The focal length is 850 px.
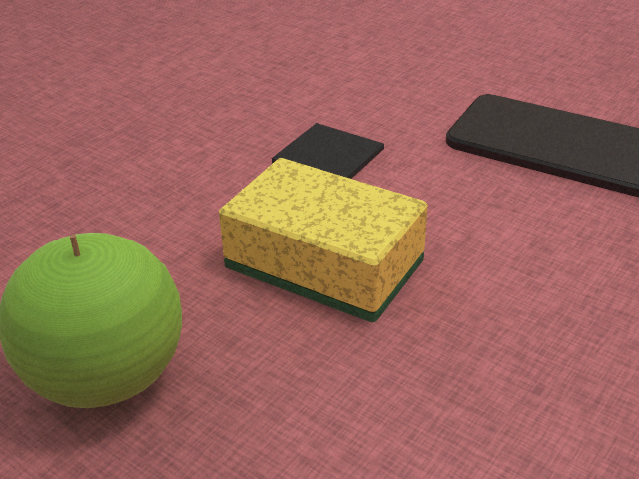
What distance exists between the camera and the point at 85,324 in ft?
1.12

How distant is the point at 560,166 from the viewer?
527 millimetres

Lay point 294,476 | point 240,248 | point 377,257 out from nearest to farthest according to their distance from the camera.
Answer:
point 294,476 < point 377,257 < point 240,248

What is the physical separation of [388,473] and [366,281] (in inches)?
3.79

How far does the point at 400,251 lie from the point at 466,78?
0.845ft

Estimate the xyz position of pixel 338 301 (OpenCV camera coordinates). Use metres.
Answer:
(0.010, 0.032, 0.432)

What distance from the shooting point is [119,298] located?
0.35 m

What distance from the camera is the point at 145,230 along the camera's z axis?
494 millimetres

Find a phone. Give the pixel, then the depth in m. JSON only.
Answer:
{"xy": [576, 147], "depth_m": 0.543}

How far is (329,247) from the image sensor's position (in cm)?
41.4

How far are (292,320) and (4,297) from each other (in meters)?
0.14

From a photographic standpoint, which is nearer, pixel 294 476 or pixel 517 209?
pixel 294 476

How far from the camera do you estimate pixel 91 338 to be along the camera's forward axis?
0.34m

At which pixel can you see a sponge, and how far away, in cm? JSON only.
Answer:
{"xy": [324, 237], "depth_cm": 42.0}

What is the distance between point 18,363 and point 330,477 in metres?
0.14

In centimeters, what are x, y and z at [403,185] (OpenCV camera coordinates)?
(5.2, -3.4, 52.7)

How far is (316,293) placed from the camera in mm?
438

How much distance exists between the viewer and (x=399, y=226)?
1.398 ft

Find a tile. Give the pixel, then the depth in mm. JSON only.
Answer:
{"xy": [331, 150], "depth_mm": 553}

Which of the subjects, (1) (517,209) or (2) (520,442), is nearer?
(2) (520,442)
